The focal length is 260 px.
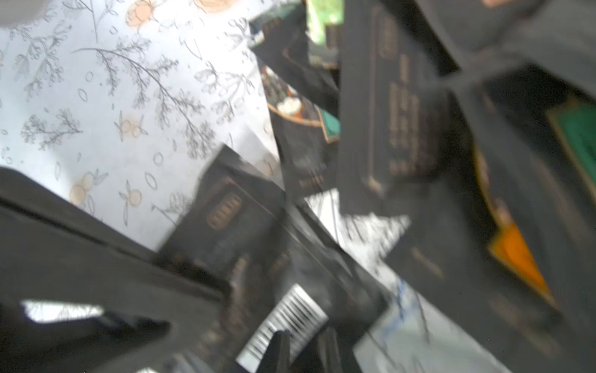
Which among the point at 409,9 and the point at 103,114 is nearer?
the point at 409,9

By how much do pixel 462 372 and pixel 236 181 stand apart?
10.8cm

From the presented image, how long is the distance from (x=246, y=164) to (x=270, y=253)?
0.131 ft

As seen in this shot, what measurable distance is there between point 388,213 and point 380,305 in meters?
0.038

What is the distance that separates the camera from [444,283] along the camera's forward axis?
0.070 meters

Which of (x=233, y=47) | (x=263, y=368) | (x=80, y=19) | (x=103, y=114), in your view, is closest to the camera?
(x=263, y=368)

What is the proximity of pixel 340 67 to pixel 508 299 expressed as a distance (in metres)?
0.082

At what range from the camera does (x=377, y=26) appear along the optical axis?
0.086 metres

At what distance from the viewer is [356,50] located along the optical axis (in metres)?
0.086

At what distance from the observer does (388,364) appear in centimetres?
8.9

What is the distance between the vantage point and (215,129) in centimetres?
13.1

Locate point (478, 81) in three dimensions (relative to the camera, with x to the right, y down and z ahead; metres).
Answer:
(0.048, -0.026, 0.067)

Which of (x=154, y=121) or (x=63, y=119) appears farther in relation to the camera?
(x=63, y=119)

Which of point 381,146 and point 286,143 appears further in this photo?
point 286,143

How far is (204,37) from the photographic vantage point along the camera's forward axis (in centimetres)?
14.4

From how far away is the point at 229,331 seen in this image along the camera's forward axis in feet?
0.348

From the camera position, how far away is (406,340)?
8.9 centimetres

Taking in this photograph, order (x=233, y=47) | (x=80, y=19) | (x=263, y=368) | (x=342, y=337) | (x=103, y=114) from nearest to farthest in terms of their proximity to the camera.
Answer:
(x=263, y=368) → (x=342, y=337) → (x=233, y=47) → (x=103, y=114) → (x=80, y=19)

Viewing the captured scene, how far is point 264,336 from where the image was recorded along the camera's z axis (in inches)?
4.00

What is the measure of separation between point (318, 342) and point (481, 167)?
79 millimetres

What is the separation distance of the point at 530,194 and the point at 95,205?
189 mm

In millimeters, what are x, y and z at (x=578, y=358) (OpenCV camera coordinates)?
(73, 42, 62)

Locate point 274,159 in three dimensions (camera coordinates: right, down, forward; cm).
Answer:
(-1.0, -1.1, 11.8)
